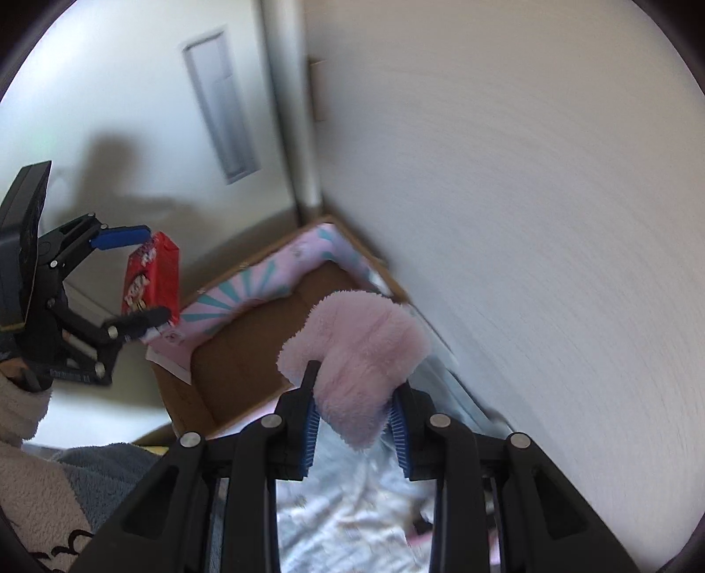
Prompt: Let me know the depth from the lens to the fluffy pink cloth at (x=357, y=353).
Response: It's 11.0 centimeters away.

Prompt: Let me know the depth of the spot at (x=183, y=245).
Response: It's 32.2 centimeters away.

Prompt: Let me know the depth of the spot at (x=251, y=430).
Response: It's 6.9 centimeters away.

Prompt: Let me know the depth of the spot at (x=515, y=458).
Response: It's 5.4 centimeters away.

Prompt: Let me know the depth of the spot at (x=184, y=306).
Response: It's 30.0 centimeters away.

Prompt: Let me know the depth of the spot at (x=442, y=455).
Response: It's 6.4 centimeters away.

